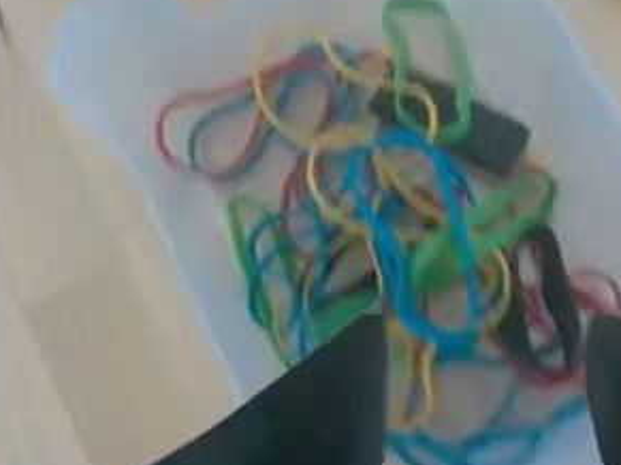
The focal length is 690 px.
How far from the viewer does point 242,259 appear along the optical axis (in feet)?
0.876

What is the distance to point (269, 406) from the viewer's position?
0.076 m

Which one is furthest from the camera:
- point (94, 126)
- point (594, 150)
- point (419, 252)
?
point (94, 126)

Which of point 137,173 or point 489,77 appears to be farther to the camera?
point 137,173

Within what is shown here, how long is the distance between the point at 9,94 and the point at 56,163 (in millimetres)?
38

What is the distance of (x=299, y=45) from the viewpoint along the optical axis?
292mm

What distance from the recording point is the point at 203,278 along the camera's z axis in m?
0.281

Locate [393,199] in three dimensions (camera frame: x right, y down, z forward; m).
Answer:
(0.029, -0.011, 0.236)

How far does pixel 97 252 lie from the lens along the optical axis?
0.292 meters

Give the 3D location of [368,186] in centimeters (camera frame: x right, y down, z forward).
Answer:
(2.0, -1.6, 23.7)

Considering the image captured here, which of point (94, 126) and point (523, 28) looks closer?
point (523, 28)

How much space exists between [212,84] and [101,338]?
0.111m

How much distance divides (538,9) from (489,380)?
151 mm

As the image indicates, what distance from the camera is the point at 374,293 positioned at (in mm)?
242

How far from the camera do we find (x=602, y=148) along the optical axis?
0.850ft

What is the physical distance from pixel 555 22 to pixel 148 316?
202 mm

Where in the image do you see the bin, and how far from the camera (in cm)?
[158, 13], 30.8 cm

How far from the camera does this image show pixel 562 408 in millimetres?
243

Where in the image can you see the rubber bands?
(395, 250)
